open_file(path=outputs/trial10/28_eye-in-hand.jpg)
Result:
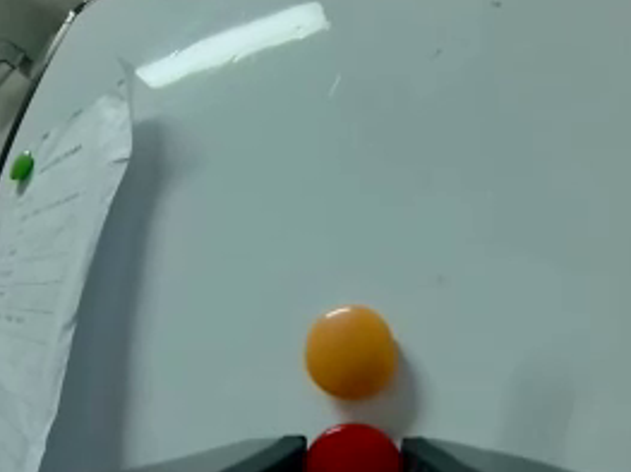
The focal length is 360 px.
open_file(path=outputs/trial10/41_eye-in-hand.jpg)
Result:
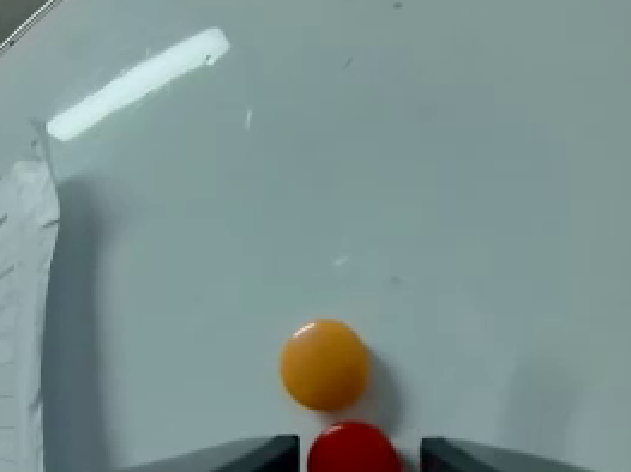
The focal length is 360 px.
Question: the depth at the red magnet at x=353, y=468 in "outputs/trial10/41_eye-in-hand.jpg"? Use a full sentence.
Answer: Looking through the camera, the red magnet at x=353, y=468 in "outputs/trial10/41_eye-in-hand.jpg" is about 10.2 cm away.

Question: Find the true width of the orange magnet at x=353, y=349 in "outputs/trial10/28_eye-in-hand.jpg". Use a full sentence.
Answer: The width across the orange magnet at x=353, y=349 in "outputs/trial10/28_eye-in-hand.jpg" works out to 2.9 cm.

